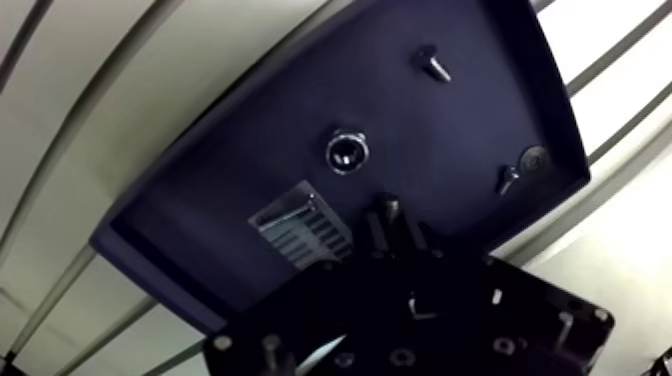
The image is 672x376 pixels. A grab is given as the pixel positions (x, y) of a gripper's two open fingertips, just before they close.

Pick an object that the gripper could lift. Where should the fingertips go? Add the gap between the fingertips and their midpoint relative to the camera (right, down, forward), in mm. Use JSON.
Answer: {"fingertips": [[300, 154], [390, 136]], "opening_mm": 39, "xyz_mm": [10, -20, 163]}

